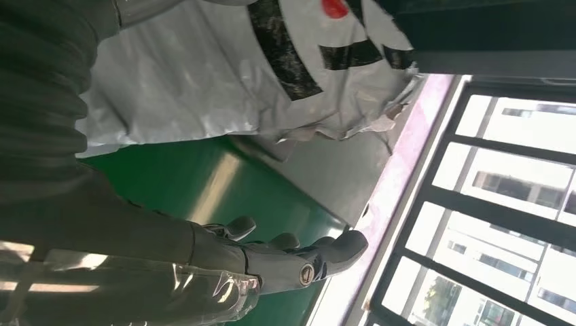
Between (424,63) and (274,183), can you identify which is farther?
(274,183)

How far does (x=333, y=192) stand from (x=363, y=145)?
0.120 m

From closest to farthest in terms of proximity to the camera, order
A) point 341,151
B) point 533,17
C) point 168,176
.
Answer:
point 533,17 → point 168,176 → point 341,151

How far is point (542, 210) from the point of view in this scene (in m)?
2.385

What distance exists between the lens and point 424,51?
0.970 ft

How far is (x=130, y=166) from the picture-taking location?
1.062 feet

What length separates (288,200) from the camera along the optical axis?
0.523m

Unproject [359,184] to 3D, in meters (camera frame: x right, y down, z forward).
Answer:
(0.155, 0.038, 0.629)

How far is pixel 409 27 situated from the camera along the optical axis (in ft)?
1.024

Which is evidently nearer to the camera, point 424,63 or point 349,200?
point 424,63

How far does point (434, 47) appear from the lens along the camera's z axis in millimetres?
288

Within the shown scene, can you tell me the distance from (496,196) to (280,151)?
2.896 m

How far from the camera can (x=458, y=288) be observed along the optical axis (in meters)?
2.451

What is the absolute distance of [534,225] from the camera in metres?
2.348

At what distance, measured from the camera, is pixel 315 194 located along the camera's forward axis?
0.529 metres

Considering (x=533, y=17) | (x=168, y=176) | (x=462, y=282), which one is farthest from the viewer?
(x=462, y=282)

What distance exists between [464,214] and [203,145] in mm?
2873

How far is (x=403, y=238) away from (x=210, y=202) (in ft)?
9.112

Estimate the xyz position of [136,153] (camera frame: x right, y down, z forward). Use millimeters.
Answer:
(-169, -15, 325)

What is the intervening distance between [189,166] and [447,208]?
2880mm

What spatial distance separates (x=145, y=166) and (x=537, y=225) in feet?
9.856

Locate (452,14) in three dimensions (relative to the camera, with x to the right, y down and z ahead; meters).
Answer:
(0.164, -0.151, 0.287)

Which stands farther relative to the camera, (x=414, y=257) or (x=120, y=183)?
(x=414, y=257)
